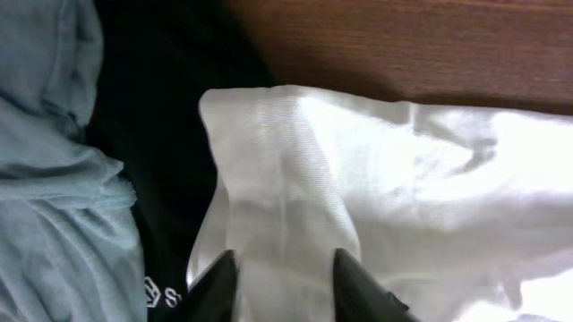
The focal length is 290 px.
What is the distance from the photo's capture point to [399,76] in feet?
0.46

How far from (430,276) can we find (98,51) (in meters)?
0.18

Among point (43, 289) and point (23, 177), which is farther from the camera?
point (43, 289)

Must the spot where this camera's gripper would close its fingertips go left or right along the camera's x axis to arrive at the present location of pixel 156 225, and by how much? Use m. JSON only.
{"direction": "left", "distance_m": 0.066}

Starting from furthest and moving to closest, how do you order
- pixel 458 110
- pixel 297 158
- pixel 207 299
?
pixel 458 110
pixel 297 158
pixel 207 299

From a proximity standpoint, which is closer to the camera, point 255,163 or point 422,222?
point 255,163

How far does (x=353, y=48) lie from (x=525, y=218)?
11.6 cm

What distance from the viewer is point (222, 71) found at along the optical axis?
0.13 metres

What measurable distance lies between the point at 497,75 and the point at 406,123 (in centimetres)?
5.7

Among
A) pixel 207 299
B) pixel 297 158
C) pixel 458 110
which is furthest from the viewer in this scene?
pixel 458 110

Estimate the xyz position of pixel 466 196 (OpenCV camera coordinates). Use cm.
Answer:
(8.5, 1.7, 13.7)

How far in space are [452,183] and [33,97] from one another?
181 mm

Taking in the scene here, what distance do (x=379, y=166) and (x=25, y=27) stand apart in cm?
14.8

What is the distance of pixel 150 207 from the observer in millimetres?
143

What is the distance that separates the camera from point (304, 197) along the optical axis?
0.11 meters

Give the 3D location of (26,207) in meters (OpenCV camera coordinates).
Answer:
(-0.121, 0.022, 0.133)

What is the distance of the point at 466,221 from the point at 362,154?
65mm

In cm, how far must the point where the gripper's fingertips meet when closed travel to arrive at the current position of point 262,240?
2.0

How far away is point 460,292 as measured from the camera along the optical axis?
0.466ft

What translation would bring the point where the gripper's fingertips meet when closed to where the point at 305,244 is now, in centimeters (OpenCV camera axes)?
(0.8, -0.2, 1.7)

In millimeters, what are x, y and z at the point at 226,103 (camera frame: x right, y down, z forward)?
(-23, -22, 109)

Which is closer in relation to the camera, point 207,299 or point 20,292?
point 207,299

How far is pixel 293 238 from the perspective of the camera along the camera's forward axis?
0.11m

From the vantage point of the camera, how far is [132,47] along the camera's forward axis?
126 mm

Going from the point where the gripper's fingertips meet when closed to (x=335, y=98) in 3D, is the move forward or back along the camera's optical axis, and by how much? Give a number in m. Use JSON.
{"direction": "forward", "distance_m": 0.019}

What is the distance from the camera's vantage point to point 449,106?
0.439 ft

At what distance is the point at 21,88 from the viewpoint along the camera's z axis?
0.11m
